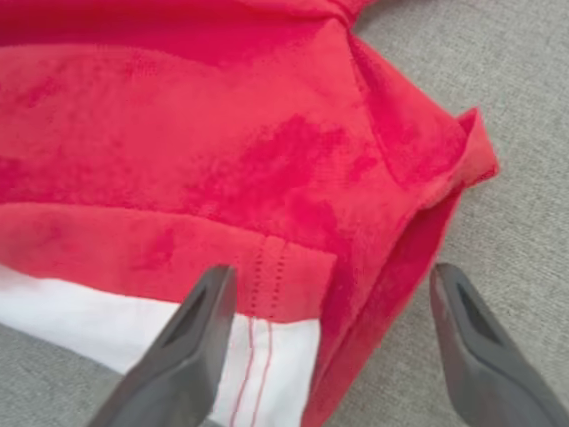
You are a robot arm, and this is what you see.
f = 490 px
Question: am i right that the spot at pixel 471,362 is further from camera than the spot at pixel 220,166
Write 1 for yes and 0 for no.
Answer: 0

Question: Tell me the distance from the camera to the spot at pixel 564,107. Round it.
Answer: Roughly 15 cm.

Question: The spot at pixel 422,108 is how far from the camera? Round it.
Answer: Roughly 14 cm.

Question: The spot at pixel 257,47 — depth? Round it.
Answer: Roughly 16 cm.

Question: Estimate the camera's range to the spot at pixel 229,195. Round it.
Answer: Roughly 14 cm.

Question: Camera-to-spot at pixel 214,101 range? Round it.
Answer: Roughly 15 cm.

